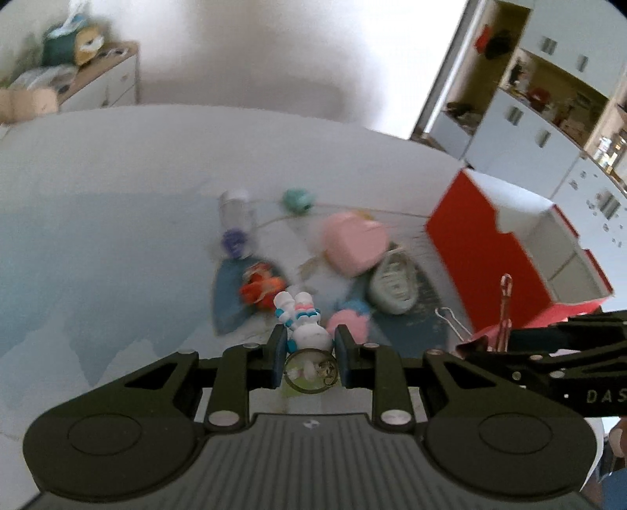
Depth to pixel (343, 262), please. Tell me briefly. Looks like 0.296 meters.
Depth-wise, which is further back, pixel (112, 261) or pixel (424, 243)? Answer in a sentence. I'd go with pixel (424, 243).
I'd like the distance from the camera to pixel (474, 308). Answer in a sentence. The depth is 0.300 meters.
